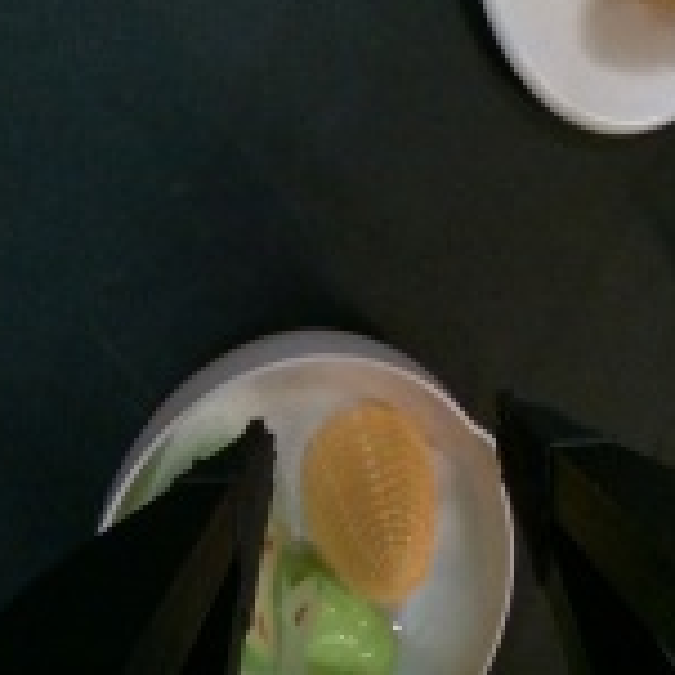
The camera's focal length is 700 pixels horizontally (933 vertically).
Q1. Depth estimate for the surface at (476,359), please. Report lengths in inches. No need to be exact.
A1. 9 in

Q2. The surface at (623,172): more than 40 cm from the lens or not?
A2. no

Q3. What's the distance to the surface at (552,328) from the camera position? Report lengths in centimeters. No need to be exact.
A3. 24 cm

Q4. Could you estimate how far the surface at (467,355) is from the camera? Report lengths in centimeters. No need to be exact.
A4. 23 cm

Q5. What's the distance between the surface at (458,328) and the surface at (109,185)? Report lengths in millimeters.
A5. 110 mm

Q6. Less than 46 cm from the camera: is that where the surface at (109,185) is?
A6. yes

